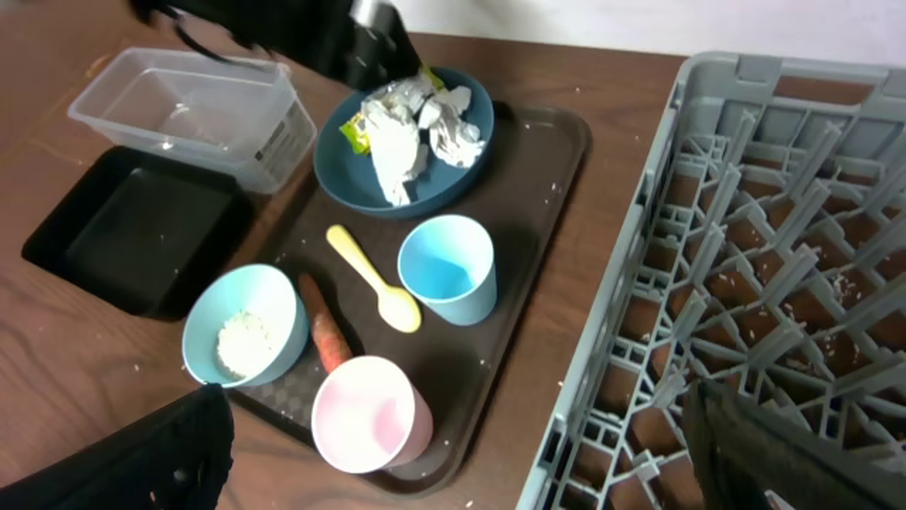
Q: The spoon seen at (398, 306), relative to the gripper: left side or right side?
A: left
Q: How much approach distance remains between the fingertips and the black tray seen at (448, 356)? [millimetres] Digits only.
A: 261
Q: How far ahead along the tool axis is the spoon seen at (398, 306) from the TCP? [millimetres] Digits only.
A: 304
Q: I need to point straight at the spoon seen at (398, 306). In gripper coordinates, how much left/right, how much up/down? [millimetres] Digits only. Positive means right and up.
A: [-50, -156]
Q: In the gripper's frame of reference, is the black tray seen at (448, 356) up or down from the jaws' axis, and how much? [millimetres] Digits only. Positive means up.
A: -181
